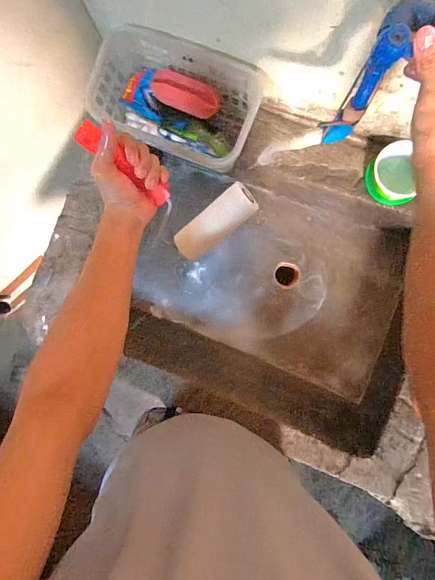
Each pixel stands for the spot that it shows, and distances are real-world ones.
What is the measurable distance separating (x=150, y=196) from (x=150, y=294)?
374 millimetres

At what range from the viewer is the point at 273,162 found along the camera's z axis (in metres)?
0.62

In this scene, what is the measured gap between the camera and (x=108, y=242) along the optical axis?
37.6 cm

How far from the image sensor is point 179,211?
768 millimetres

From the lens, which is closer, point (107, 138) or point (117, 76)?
point (107, 138)

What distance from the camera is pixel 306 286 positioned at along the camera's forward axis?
72.9cm

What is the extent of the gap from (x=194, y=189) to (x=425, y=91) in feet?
1.73

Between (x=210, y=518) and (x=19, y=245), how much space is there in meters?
1.12

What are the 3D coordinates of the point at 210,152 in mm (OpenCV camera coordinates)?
(-13, -268, 622)

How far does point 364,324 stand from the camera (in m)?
0.70

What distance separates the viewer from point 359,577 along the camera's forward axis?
0.21m

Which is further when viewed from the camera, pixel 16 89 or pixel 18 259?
pixel 18 259

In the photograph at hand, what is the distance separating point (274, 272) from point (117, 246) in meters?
0.44

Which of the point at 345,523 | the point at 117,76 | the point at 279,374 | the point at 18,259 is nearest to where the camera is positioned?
the point at 117,76

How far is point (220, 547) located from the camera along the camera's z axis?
0.23m

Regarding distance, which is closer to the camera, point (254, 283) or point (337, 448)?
point (337, 448)

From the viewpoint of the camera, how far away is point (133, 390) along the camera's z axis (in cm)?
60.3

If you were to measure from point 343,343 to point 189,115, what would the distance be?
57.0 cm

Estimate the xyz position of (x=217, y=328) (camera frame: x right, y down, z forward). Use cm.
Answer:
(-0.1, 9.0, 75.1)

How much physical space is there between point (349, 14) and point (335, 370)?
2.005 feet

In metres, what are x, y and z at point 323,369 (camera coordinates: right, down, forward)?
(0.237, 0.176, 0.712)

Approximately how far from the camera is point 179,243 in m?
0.49

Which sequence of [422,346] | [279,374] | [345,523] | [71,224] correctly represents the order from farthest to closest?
[345,523] → [279,374] → [71,224] → [422,346]
